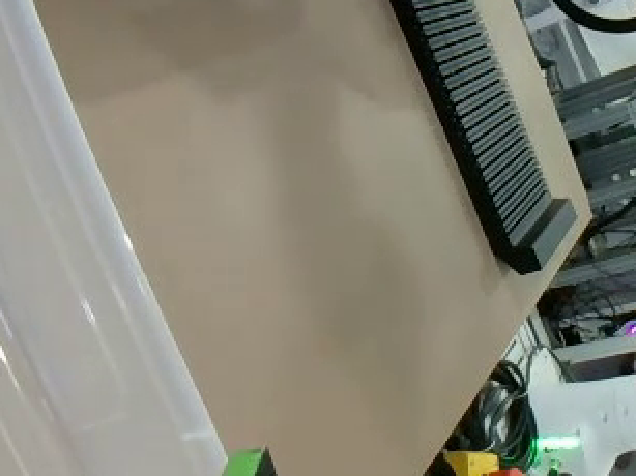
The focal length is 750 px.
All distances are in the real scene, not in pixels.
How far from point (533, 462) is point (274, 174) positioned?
0.654m

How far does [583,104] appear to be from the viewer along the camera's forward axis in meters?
2.827

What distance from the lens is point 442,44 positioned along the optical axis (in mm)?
820

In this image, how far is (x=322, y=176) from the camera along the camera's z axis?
0.620m

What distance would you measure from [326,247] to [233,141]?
117 millimetres

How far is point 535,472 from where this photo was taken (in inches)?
39.31

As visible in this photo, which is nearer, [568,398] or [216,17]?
[216,17]

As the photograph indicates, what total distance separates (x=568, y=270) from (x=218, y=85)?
2523 millimetres

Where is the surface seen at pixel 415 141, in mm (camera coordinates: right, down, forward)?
(98, -98, 754)

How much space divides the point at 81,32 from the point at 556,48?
3.330 meters

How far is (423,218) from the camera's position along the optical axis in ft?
2.402

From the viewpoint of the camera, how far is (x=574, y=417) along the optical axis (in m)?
1.006

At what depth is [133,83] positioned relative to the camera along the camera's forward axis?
483 millimetres

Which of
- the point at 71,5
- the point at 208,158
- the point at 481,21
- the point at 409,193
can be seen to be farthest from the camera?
the point at 481,21

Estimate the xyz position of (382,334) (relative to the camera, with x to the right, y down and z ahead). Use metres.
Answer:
(0.054, 0.082, 0.632)

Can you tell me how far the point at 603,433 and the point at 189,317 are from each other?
736 millimetres

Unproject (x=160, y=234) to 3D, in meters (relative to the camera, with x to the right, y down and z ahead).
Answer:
(-0.101, -0.002, 0.473)

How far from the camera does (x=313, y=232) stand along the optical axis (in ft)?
1.946

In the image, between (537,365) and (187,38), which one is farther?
(537,365)

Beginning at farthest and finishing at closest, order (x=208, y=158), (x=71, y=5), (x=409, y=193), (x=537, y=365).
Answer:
1. (x=537, y=365)
2. (x=409, y=193)
3. (x=208, y=158)
4. (x=71, y=5)

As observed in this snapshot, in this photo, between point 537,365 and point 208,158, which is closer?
point 208,158

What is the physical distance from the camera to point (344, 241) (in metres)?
0.622

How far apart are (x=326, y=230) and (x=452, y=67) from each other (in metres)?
0.321
